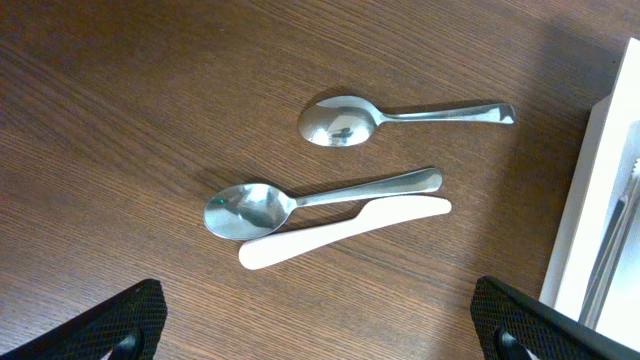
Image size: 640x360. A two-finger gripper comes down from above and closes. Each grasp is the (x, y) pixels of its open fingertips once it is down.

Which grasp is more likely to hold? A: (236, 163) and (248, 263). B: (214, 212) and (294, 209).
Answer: A

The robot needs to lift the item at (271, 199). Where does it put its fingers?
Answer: [[252, 171], [257, 251]]

